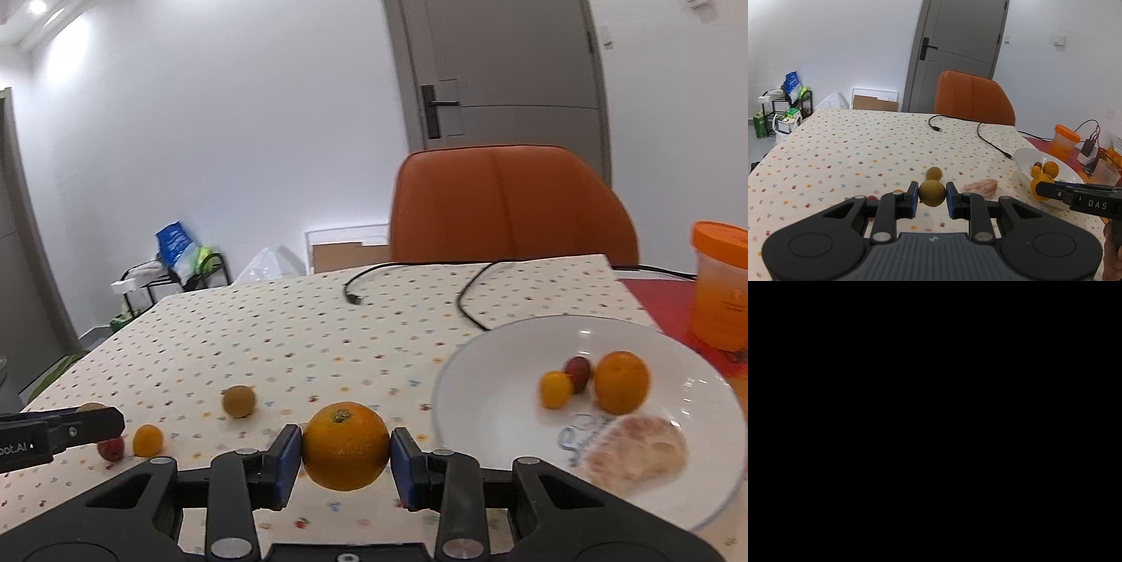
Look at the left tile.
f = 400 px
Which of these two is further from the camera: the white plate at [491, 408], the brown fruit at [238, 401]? The brown fruit.
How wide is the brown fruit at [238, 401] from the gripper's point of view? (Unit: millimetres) 28 millimetres.
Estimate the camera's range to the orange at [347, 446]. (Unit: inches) 4.9 inches.
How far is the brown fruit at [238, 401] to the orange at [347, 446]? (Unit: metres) 0.193 metres.
